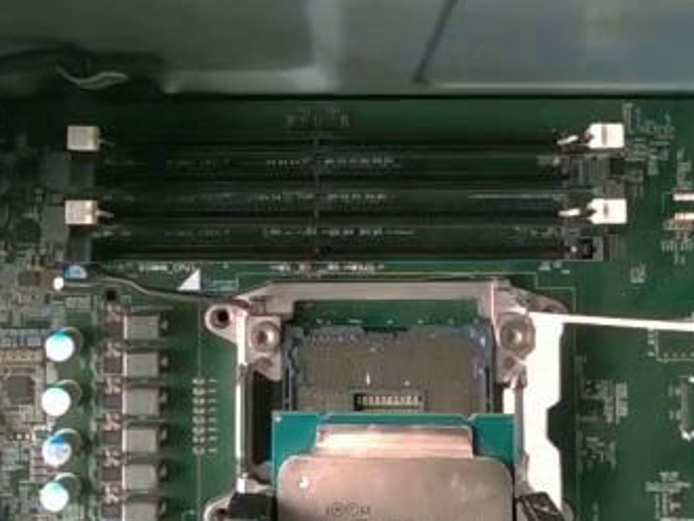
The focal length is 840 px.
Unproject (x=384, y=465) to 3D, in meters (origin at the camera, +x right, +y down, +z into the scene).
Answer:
(0.007, 0.036, 0.151)

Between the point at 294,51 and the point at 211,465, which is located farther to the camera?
the point at 211,465

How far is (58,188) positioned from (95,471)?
0.268 ft

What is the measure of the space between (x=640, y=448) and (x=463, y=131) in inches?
4.07

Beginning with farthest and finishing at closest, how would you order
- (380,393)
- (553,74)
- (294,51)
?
(380,393), (553,74), (294,51)

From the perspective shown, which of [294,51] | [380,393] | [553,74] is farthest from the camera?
[380,393]

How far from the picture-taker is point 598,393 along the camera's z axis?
243 millimetres

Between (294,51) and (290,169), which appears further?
(290,169)

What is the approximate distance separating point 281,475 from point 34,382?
11.9cm

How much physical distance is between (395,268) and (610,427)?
7.6 centimetres

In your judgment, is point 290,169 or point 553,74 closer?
point 553,74

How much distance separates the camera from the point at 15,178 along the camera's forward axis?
0.241 meters

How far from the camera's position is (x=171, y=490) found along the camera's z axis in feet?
0.794

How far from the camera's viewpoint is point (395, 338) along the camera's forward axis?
240 mm

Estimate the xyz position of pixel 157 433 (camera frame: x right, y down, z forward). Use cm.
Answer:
(-5.3, 4.8, 23.6)

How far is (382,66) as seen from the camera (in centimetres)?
20.7

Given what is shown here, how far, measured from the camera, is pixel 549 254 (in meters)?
0.240

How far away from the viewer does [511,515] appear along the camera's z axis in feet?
0.490

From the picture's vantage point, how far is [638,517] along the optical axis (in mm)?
243

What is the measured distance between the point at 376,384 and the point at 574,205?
7.6 cm

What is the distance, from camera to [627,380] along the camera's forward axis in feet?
0.797

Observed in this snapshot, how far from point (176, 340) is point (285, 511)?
101 mm

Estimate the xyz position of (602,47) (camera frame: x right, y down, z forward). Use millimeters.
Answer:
(59, -50, 191)
